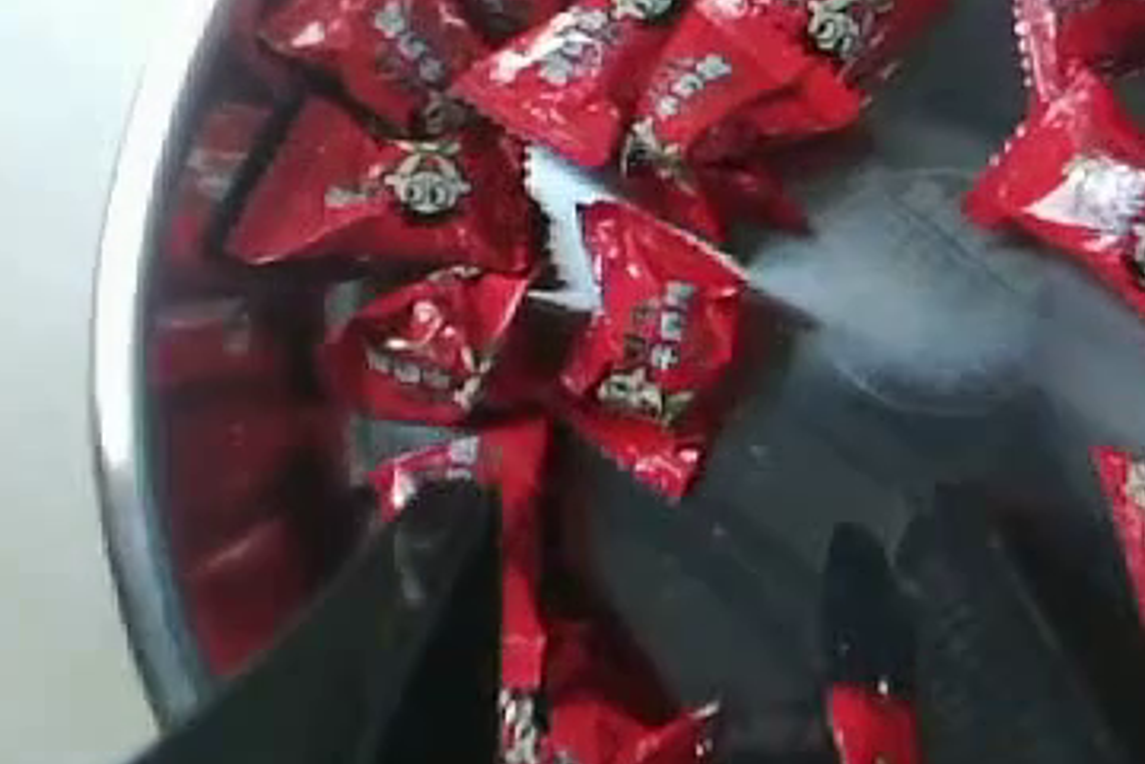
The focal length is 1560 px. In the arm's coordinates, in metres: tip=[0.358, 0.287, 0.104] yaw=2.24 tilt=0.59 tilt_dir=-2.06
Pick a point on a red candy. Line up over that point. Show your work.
Red candy: at (1082, 179)
Going straight down, the gripper lands at: (905, 528)
Gap right in the image ≈ 0.026 m
Gap up in the image ≈ 0.049 m
Image right, in the arm's axes = (cos(yaw), sin(yaw)) = (cos(2.24), sin(2.24)) = (-0.620, 0.784)
Image up, in the arm's axes = (-sin(yaw), cos(yaw)) = (-0.784, -0.620)
Move = gap right · image right + gap up · image up = 0.026 · (-0.620, 0.784) + 0.049 · (-0.784, -0.620) = (-0.055, -0.010) m
Target = tip + move = (0.358, 0.287) + (-0.055, -0.010) = (0.303, 0.277) m
Length of the move = √((-0.055)² + (-0.010)²) = 0.056 m
Lined up already (within 0.02 m)? 0.056 ≥ 0.02, so no
